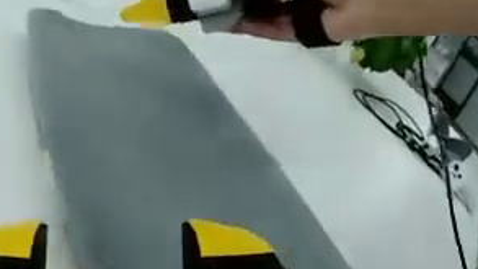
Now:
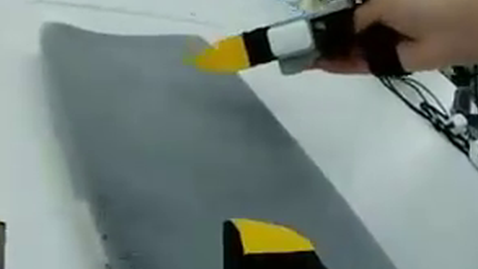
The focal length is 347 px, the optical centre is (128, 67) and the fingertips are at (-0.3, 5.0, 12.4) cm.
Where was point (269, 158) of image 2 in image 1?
[232, 156]
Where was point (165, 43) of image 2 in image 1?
[142, 36]
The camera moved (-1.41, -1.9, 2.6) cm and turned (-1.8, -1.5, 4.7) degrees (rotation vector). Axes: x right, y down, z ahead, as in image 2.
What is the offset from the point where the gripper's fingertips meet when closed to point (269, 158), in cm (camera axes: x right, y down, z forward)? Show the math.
In image 1: (232, 156)
Lens distortion: too large to triangulate
Depth ≈ 25.4 cm
Right of the camera ≈ 11.3 cm
Down from the camera ≈ 7.3 cm
Offset = (right, down, depth) - fingertips = (11.3, 7.3, 25.4) - (-0.3, 5.0, 12.4) = (11.6, 2.3, 13.0) cm
Between the fingers? no
